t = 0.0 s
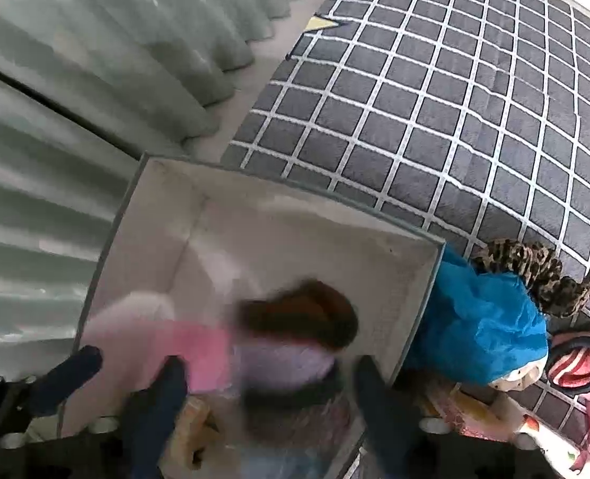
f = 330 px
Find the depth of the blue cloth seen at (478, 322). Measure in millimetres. About 143 mm.
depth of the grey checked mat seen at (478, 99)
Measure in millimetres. Around 264 mm.
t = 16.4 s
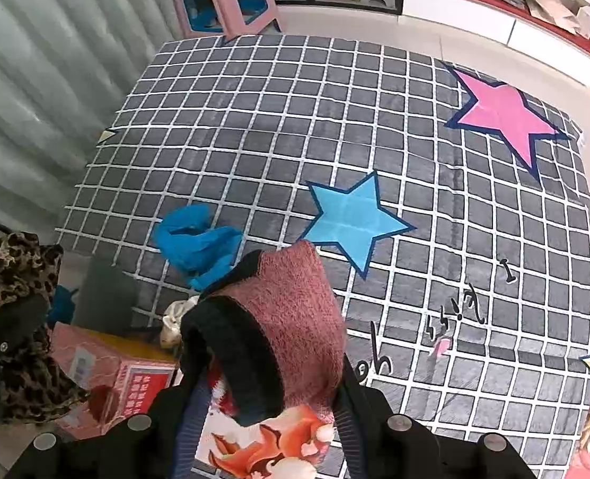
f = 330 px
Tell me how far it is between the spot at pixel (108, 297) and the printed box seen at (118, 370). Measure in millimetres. It comes to 149 mm.
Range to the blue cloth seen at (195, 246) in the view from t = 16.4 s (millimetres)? That's 346 mm.
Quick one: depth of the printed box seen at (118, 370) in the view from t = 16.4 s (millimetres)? Estimated at 190 mm.
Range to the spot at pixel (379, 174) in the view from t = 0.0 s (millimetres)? I'd estimate 273 mm.
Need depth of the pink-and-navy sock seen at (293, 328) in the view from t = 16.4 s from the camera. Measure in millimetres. Maybe 95 mm.
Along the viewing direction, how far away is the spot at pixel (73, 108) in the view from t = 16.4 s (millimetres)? It's 843 mm away.
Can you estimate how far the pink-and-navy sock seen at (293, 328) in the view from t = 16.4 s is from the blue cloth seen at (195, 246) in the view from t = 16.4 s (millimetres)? Estimated: 274 mm.
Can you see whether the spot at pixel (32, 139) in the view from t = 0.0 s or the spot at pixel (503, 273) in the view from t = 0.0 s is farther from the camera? The spot at pixel (32, 139) in the view from t = 0.0 s, it's more distant.
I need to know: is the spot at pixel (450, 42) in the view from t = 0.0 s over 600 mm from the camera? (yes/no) No.
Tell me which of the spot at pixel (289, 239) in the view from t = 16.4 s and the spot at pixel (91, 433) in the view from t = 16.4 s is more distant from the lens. I'd go with the spot at pixel (289, 239) in the view from t = 16.4 s.
